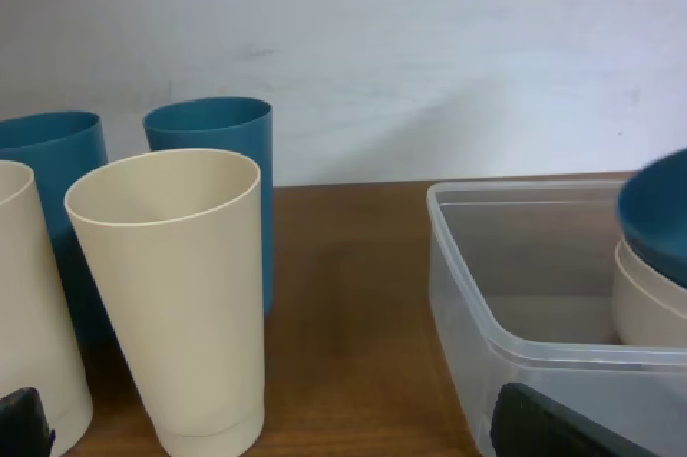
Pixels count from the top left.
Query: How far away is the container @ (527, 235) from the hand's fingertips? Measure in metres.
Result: 0.336 metres.
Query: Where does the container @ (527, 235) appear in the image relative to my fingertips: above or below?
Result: Above.
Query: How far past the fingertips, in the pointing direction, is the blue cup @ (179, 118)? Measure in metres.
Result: 0.275 metres.
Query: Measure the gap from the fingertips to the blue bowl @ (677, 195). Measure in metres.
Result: 0.346 metres.
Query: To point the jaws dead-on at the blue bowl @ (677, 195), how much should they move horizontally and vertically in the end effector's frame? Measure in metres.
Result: 0.267 metres right; 0.032 metres down.
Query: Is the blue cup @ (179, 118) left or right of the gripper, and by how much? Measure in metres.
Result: 0.070 metres left.
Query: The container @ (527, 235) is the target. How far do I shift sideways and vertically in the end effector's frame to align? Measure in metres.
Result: 0.197 metres right; 0.080 metres down.
